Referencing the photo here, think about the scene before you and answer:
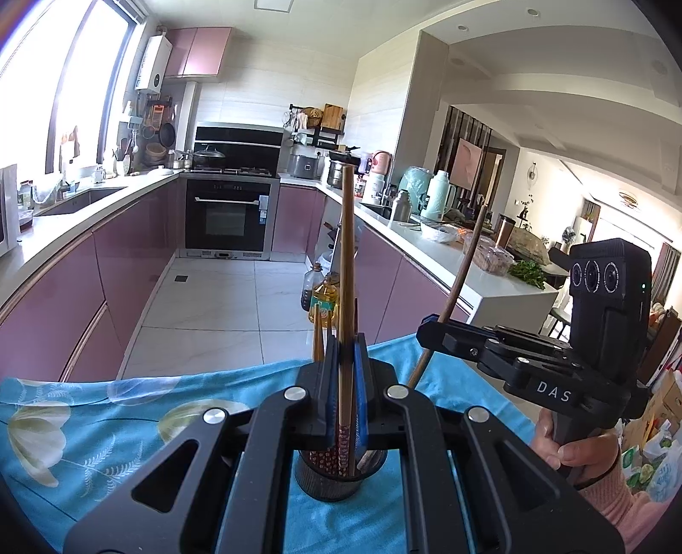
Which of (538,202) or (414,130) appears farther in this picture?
(538,202)

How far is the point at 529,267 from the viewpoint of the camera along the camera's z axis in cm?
89.0

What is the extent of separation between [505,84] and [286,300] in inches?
114.73

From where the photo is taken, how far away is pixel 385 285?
3.827 feet

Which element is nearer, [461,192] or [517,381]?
[517,381]

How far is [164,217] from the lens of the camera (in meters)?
1.620

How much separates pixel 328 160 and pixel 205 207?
1170 mm

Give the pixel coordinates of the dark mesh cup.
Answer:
[328, 482]

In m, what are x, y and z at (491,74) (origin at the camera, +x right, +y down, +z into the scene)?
(1.548, -2.106, 1.809)

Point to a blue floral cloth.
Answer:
[85,426]

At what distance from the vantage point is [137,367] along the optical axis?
0.994m

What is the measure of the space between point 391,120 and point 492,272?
4.579 feet

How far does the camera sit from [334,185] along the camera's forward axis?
6.756 ft

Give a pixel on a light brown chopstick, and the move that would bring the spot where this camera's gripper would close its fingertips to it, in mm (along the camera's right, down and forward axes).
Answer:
(346, 264), offset (2, -40, -11)

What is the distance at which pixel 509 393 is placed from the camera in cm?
10.8

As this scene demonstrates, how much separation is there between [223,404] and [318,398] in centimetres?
32.0

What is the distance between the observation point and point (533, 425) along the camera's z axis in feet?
1.136

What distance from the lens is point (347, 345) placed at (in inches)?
4.65

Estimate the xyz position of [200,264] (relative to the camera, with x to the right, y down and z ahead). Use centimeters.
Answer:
(-128.0, -9.9, 209.6)

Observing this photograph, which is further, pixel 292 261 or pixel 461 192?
pixel 461 192
